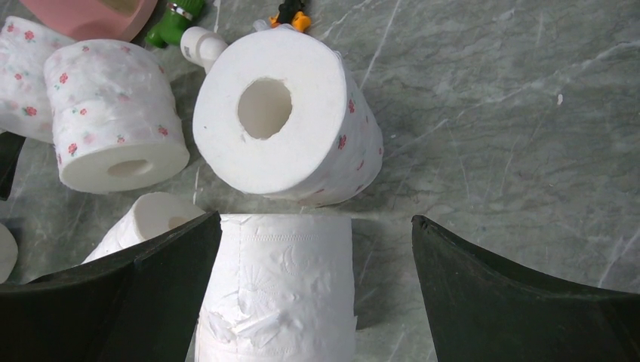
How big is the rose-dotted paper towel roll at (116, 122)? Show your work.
Real size: about 14.9 cm
Edge pixels: (103, 40), (128, 189)
Size in the image = sqrt((128 - 103)^2 + (189 - 40)^2) = 151 px
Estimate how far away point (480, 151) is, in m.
0.265
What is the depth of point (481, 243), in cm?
25.6
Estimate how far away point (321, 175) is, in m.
0.201
